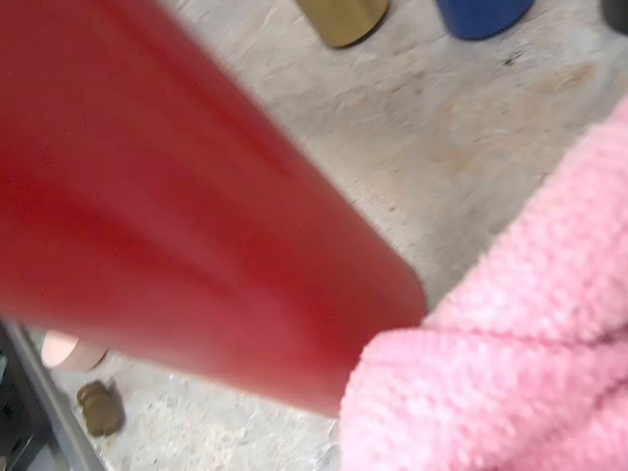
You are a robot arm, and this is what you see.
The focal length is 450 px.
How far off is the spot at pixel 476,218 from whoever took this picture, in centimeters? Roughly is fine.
approx. 23cm
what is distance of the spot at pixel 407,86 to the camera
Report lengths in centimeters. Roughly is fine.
approx. 30cm
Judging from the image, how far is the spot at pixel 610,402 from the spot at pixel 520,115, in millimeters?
approx. 220mm
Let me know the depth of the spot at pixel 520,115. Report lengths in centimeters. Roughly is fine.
approx. 24cm
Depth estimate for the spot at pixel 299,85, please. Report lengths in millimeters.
approx. 378mm
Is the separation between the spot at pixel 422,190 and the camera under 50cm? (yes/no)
yes
